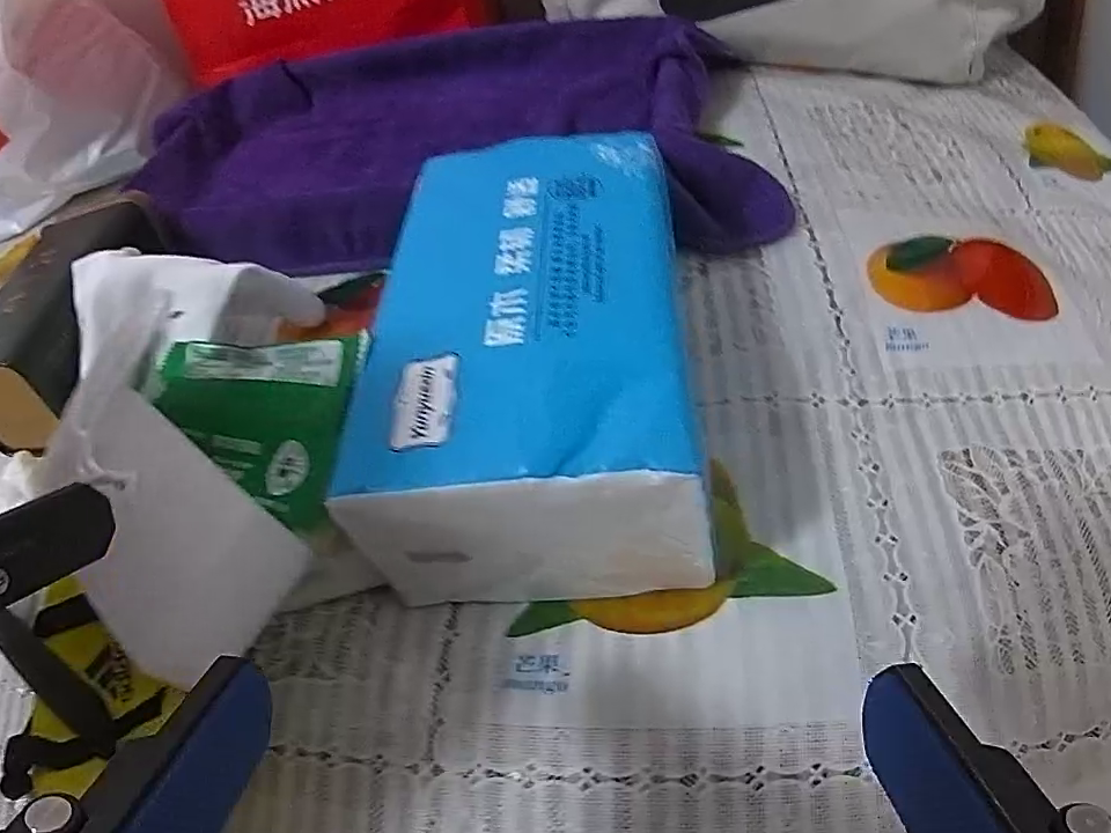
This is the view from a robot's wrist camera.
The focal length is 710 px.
1. If a printed copy of the photo were rotated by 180 degrees twice, where would the green packet at column 263, row 406 be, left or right?
[A] right
[B] left
B
2. To push the green packet at column 263, row 406 off the farther of the photo's left and right edges, which side of it do I poke, left or right?
[A] right
[B] left
B
